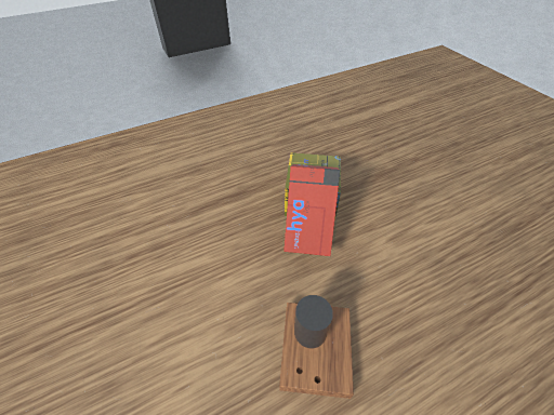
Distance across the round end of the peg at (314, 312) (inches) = 1.2
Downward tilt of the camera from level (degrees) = 49
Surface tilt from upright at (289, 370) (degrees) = 90
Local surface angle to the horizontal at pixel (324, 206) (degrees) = 52
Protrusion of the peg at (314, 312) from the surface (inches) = 1.6
